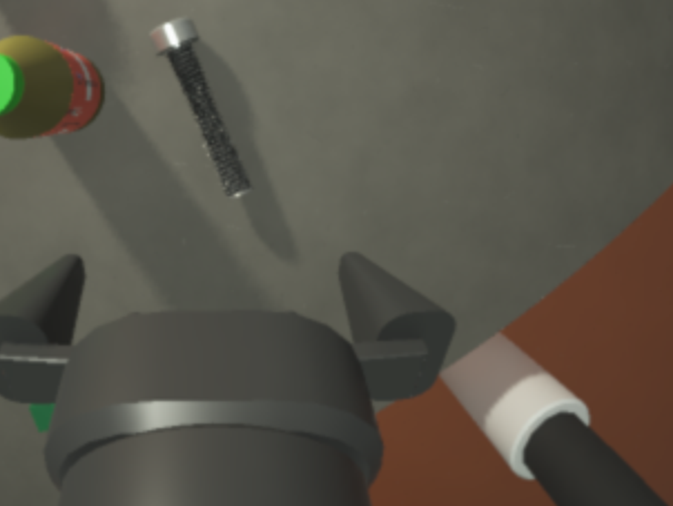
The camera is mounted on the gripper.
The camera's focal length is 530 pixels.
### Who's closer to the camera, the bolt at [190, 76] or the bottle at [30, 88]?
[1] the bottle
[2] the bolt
1

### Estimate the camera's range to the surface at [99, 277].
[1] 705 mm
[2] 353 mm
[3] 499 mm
2

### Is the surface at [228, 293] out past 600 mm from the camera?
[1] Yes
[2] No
2

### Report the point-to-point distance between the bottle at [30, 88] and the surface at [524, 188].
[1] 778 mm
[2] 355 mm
2

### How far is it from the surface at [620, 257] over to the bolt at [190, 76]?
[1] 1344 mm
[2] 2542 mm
1

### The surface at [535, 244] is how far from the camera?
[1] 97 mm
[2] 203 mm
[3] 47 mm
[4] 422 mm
4

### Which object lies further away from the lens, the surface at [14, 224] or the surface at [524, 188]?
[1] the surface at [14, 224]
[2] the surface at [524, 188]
2

